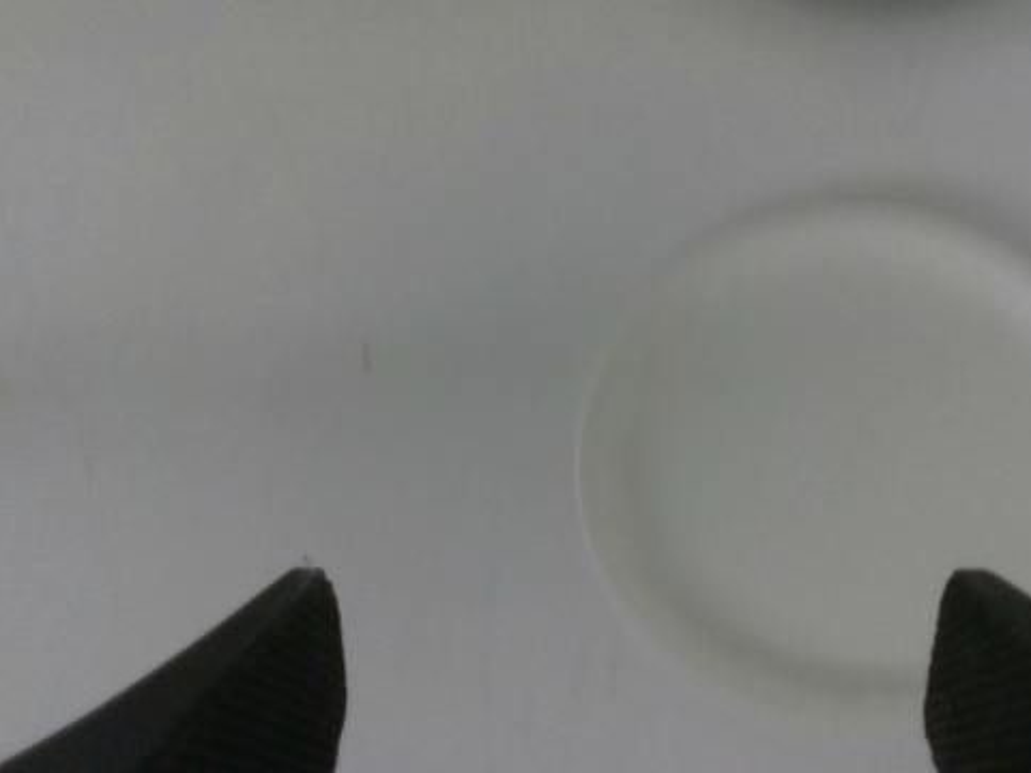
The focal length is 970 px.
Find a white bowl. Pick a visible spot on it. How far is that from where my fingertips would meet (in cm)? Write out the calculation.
Where the fingertips would meet: pixel (636, 644), depth ≈ 11.9 cm
White bowl: pixel (864, 439), depth ≈ 33.8 cm
Forward = object depth − fingertip depth = 33.8 − 11.9 = 21.9 cm
Right of the fingertips ≈ 9.1 cm
Down from the fingertips ≈ -1.3 cm
Straight-line distance = √(forward² + right² + down²) = √(21.9² + 9.1² + (-1.3)²) = 23.8 cm
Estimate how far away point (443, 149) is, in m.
0.382
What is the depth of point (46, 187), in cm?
39.4
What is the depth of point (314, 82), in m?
0.395
